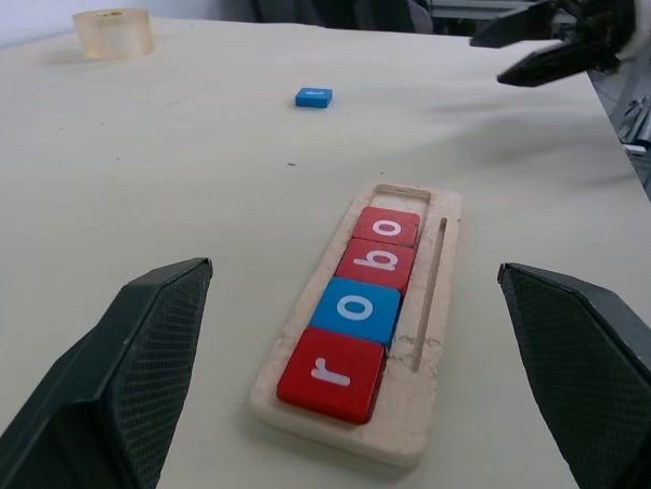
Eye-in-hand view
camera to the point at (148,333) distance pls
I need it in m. 0.067 m
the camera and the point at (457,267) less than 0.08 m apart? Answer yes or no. no
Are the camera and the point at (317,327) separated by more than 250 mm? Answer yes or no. no
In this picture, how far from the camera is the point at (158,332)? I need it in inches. 2.8 in
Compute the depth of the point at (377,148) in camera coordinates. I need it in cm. 30.9 cm
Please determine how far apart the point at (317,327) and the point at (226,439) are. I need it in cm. 4.7 cm
